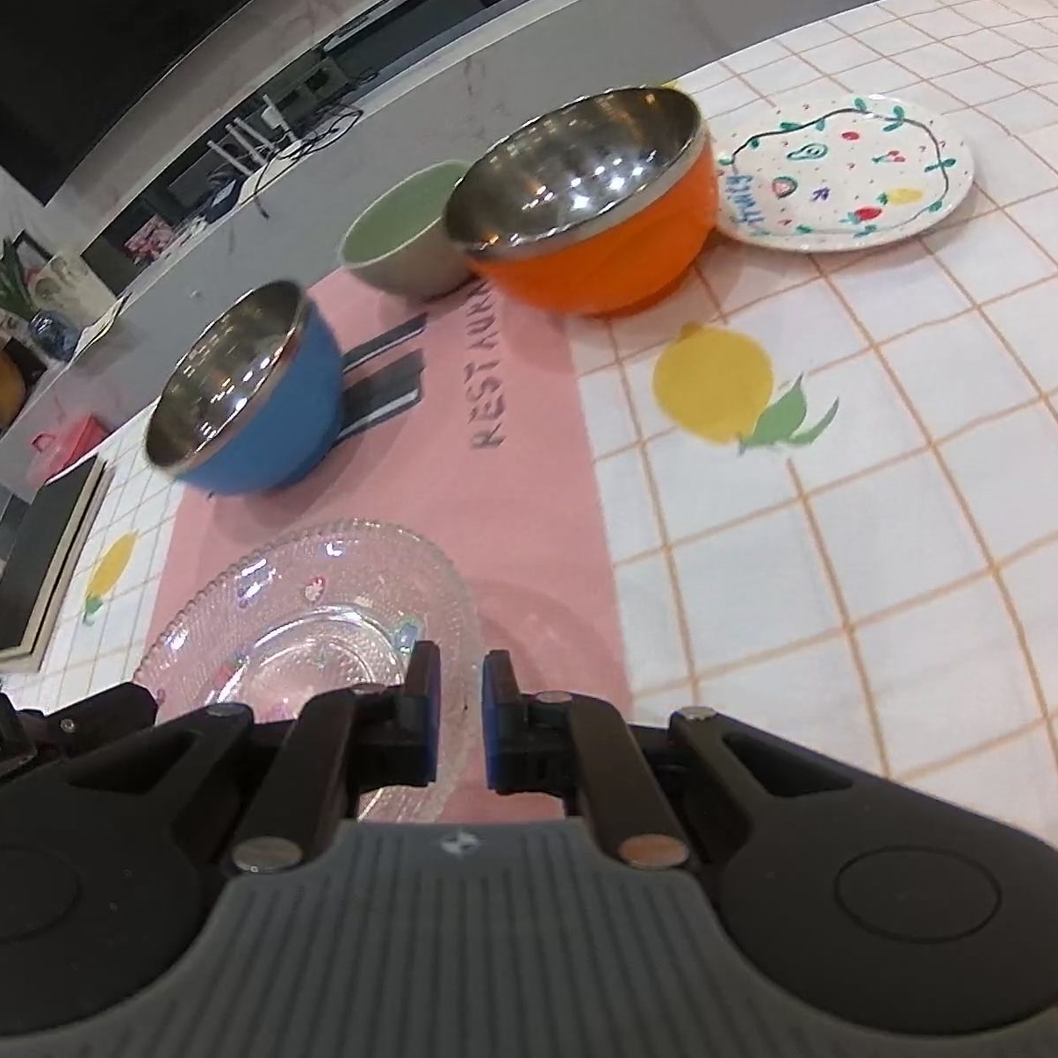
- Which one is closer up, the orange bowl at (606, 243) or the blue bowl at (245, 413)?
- the orange bowl
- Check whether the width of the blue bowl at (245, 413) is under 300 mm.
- yes
